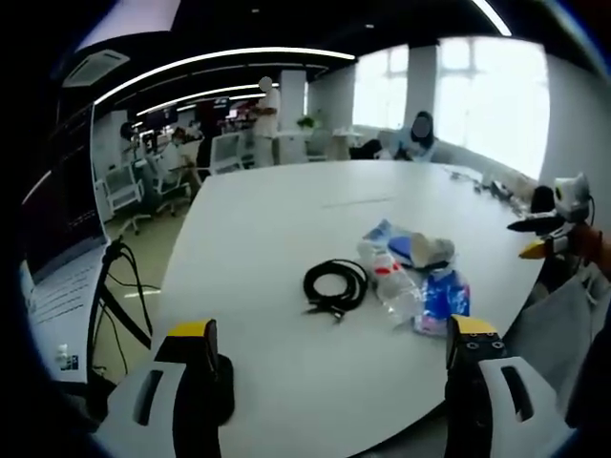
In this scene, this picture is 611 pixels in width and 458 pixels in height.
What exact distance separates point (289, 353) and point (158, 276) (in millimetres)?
1811

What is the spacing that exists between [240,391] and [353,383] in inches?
5.76

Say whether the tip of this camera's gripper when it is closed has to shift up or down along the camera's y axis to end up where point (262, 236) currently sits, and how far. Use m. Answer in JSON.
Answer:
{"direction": "up", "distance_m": 0.048}

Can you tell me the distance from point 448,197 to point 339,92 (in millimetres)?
4927

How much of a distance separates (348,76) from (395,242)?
506.7 centimetres

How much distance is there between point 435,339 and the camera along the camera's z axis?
0.25m

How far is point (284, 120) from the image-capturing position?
15.932 feet

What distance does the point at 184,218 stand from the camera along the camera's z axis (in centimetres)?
217.1

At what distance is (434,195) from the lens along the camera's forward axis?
798 millimetres

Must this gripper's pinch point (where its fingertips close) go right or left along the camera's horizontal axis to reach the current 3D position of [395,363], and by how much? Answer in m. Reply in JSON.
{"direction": "right", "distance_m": 0.099}

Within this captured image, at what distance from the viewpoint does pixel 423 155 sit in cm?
178.5

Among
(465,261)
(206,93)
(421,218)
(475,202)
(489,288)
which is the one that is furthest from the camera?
(206,93)

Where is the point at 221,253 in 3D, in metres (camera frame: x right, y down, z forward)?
(-0.236, 0.041, 0.416)

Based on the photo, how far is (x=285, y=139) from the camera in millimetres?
2852

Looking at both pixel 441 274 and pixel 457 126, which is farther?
pixel 457 126

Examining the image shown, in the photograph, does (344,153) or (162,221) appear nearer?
(162,221)

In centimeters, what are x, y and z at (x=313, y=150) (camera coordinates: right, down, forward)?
(-16.2, -110.2, 246.9)

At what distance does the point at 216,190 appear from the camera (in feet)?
2.49

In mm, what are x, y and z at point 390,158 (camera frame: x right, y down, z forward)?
(665, -784, 1906)

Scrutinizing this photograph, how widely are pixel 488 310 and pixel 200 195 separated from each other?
99.7cm

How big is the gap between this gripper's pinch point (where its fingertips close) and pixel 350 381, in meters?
0.16

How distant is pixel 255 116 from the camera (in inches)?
82.07

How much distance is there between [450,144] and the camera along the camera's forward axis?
221.4 centimetres

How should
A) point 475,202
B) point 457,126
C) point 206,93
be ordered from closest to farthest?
point 475,202 → point 457,126 → point 206,93

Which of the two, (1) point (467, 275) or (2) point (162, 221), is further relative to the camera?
(2) point (162, 221)

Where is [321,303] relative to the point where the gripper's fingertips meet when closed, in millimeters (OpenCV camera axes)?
(-5, 56, 177)

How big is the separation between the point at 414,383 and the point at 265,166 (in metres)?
2.62
